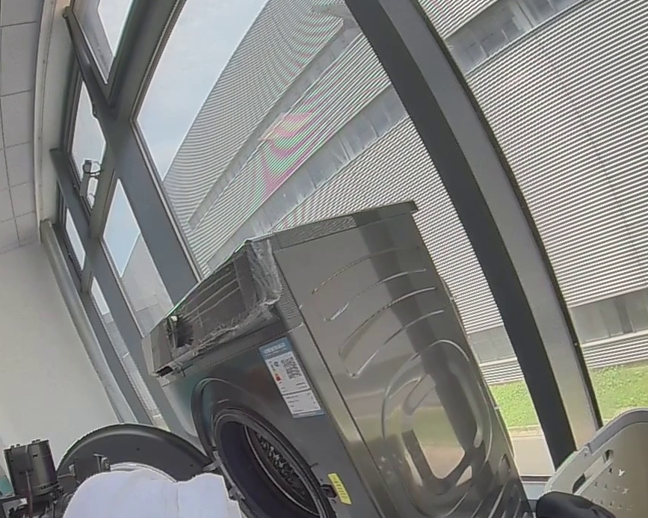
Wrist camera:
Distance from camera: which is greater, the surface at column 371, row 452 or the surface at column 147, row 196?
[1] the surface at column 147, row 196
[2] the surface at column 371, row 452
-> 1
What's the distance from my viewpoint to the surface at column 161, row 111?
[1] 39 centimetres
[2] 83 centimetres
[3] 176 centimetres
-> 3
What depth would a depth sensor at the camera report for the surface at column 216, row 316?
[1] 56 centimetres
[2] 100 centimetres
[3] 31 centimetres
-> 1
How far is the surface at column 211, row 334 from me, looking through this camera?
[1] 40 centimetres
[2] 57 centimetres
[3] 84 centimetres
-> 2
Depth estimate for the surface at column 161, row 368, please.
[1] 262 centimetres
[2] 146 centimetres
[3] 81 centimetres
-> 3
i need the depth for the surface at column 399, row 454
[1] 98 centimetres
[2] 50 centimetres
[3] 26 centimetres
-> 2
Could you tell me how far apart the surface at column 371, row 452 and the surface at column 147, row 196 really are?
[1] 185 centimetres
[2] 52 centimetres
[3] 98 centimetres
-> 1
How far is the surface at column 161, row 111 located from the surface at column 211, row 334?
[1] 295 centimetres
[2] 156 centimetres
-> 2
